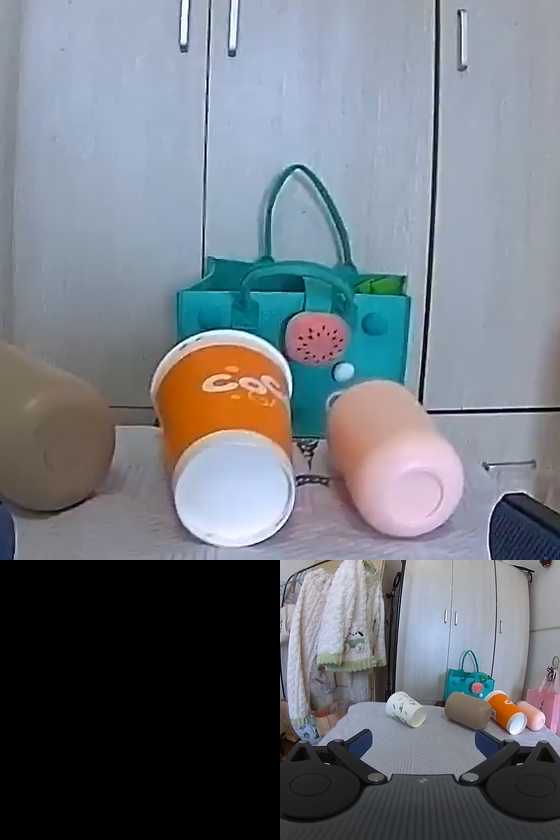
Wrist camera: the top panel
1. Is the pink cup at (395, 459)'s width under 4 cm? Yes or no?
No
2. Let me know the depth of the orange paper cup at (231, 439).
34.9 cm
3. How far is the tan cup at (28, 426) to the teal bag at (291, 319)?
57.7 cm
